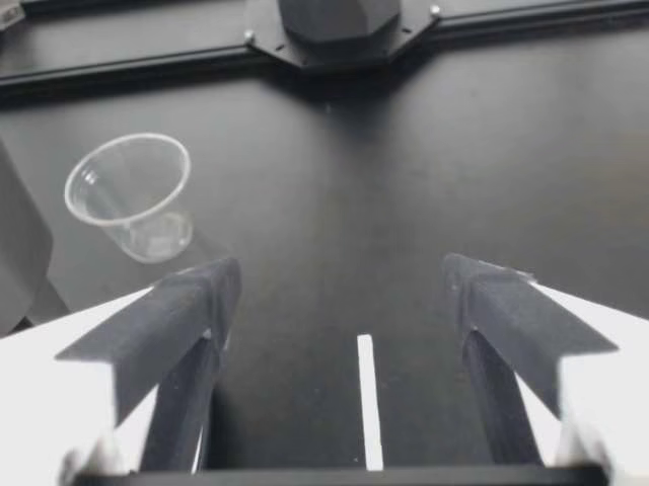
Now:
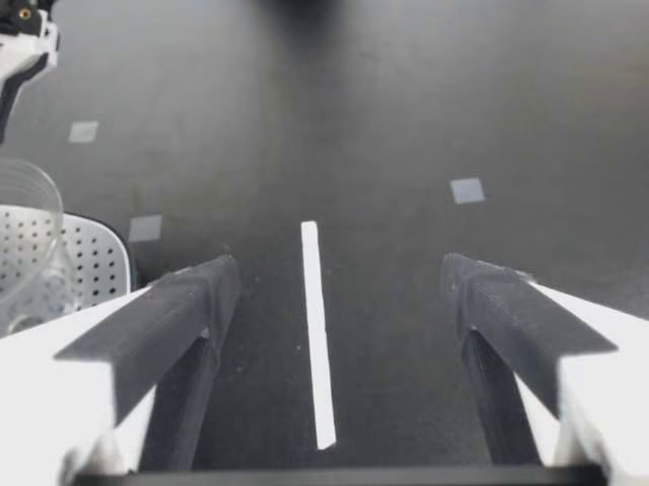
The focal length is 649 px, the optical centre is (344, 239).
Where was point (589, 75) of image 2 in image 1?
[628, 195]
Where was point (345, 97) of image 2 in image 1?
[398, 216]
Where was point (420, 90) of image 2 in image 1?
[468, 209]
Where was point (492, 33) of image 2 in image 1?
[534, 154]
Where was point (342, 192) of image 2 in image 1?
[396, 308]
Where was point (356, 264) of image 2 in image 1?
[410, 379]
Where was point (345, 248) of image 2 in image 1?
[399, 363]
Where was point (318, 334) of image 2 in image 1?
[375, 447]
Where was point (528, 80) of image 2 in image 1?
[570, 200]
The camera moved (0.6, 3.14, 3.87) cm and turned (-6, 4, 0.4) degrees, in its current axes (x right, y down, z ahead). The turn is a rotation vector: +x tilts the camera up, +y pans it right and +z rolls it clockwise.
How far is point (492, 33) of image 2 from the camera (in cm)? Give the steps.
In image 1: (534, 154)
Lens distortion: small
Corrected for the turn = (534, 154) rotated by (6, -4, -0.4) degrees = (488, 85)
Disparity in y = 85 - 33 = 52 px
Pixels from centre = 85 - 239 = -154 px
Depth = (focal length × move down - pixels from centre × move ahead) / disparity = (649 × 3.14 - (-154) × 3.87) / 52 = (2037.86 - (-595.98)) / 52 = 2633.84 / 52 = 50.7 cm
